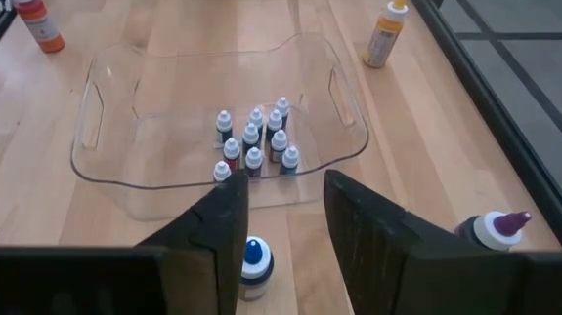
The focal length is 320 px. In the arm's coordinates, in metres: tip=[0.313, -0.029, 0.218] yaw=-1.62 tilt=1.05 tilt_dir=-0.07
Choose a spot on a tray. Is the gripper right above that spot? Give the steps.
Tray: at (147, 153)
Where the gripper would land: below the picture
Error right in the picture ~ -0.132 m
Error up in the picture ~ 0.177 m
Picture right, in the arm's axes = (cos(yaw), sin(yaw)) = (cos(-1.62), sin(-1.62)) = (-0.049, -0.999)
Picture up, in the arm's axes = (-sin(yaw), cos(yaw)) = (0.999, -0.049)
Move = error right * picture right + error up * picture up = -0.132 * (-0.049, -0.999) + 0.177 * (0.999, -0.049) = (0.183, 0.123) m
Target = tip + move = (0.313, -0.029) + (0.183, 0.123) = (0.496, 0.094) m
Distance to move = sqrt(0.183**2 + 0.123**2) = 0.220 m
Lined up (within 0.02 m)? 0.220 >= 0.02, so no
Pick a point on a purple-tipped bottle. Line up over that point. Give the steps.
Purple-tipped bottle: at (492, 230)
Where the gripper would land: below the picture
Error right in the picture ~ 0.186 m
Error up in the picture ~ 0.050 m
Picture right, in the arm's axes = (cos(yaw), sin(yaw)) = (cos(-1.62), sin(-1.62)) = (-0.049, -0.999)
Picture up, in the arm's axes = (-sin(yaw), cos(yaw)) = (0.999, -0.049)
Move = error right * picture right + error up * picture up = 0.186 * (-0.049, -0.999) + 0.050 * (0.999, -0.049) = (0.041, -0.188) m
Target = tip + move = (0.313, -0.029) + (0.041, -0.188) = (0.354, -0.217) m
Distance to move = sqrt(0.041**2 + (-0.188)**2) = 0.192 m
Lined up to begin with (within 0.02 m)? 0.192 >= 0.02, so no
